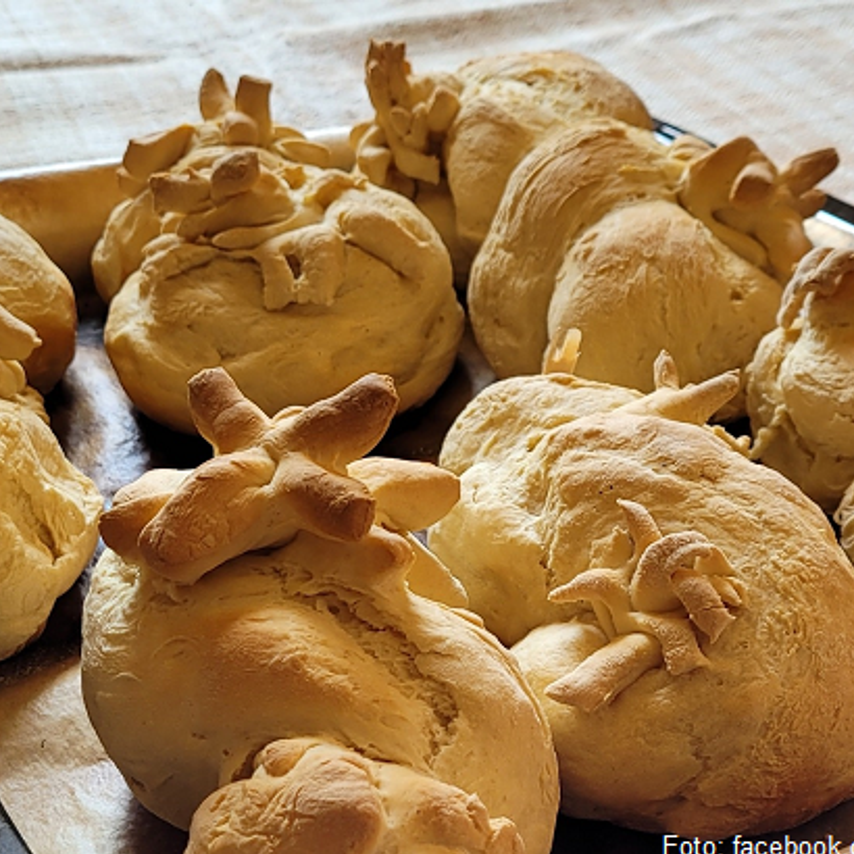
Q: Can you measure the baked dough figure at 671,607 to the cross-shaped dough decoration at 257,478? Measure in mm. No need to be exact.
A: 114mm
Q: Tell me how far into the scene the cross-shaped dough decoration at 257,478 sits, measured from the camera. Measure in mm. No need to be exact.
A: 524mm
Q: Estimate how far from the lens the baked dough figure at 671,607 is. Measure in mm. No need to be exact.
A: 551mm
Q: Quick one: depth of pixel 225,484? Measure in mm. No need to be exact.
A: 517mm
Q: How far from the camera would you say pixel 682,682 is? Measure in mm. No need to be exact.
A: 547mm
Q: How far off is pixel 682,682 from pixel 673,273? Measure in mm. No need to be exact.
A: 196mm
